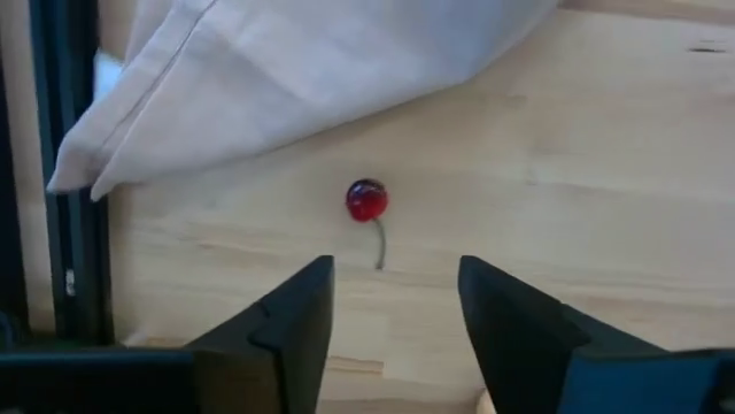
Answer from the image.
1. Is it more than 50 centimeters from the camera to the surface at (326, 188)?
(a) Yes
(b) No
b
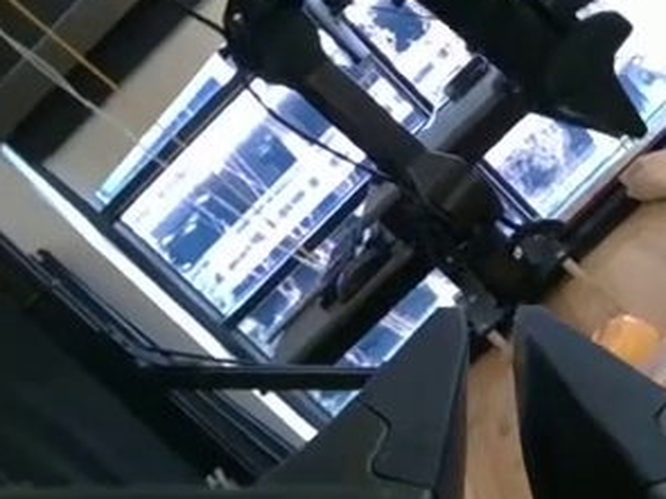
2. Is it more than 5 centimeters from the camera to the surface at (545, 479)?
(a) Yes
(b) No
a
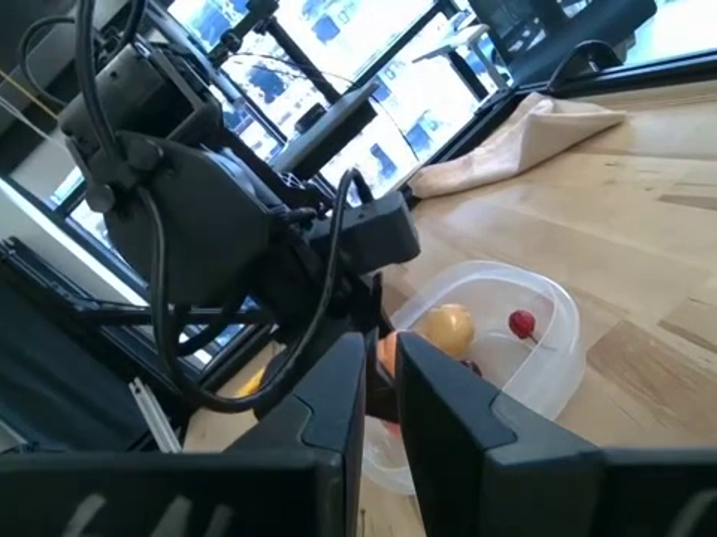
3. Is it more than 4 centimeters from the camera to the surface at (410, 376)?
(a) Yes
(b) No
a
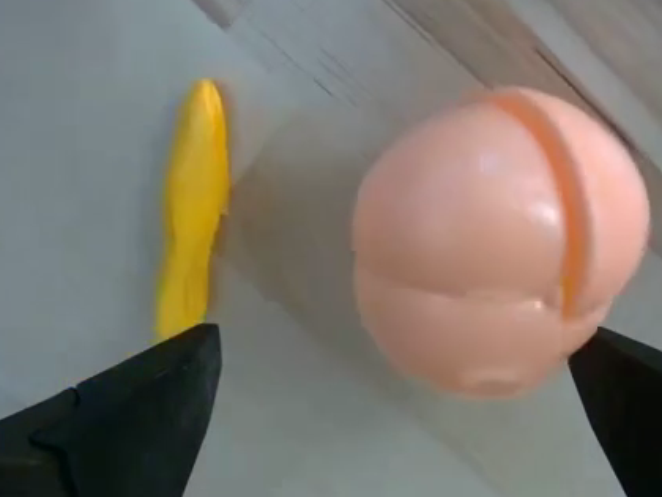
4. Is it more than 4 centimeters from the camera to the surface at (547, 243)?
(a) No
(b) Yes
b
